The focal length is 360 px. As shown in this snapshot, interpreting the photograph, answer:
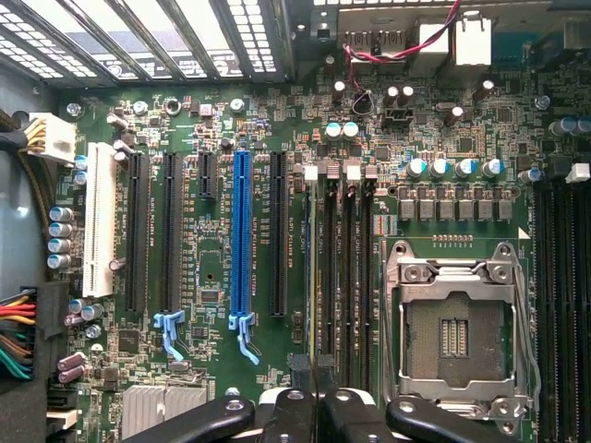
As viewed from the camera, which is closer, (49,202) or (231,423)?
(231,423)

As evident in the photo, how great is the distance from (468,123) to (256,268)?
14.6 cm

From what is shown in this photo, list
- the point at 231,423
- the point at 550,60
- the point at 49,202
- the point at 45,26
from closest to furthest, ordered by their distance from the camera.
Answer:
the point at 231,423 < the point at 45,26 < the point at 550,60 < the point at 49,202

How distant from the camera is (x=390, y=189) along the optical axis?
20.4 centimetres

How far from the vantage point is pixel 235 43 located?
172 millimetres

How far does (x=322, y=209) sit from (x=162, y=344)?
121 mm

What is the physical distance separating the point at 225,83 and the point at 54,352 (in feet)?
0.596

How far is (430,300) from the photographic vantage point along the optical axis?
19.7cm

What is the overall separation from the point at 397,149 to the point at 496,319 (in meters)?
0.107

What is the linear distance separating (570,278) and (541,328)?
0.102 feet

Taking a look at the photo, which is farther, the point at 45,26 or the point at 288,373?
the point at 288,373

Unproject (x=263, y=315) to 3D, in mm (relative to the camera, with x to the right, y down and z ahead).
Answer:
(-18, 51, 206)

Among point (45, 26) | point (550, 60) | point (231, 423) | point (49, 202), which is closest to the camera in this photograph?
point (231, 423)

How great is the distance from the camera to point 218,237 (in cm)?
21.1

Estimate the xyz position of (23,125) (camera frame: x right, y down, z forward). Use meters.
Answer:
(-0.153, -0.056, 0.203)

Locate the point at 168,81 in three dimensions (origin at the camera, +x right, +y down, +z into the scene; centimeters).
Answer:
(-7.5, -8.5, 21.3)

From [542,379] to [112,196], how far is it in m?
0.260

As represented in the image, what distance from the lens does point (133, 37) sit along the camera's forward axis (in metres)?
0.170

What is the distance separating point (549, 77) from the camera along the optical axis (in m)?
0.203

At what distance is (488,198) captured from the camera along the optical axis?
201 millimetres

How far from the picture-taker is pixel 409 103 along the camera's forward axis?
20.6 centimetres

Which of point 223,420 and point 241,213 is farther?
point 241,213

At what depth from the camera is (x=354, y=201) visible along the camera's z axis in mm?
203
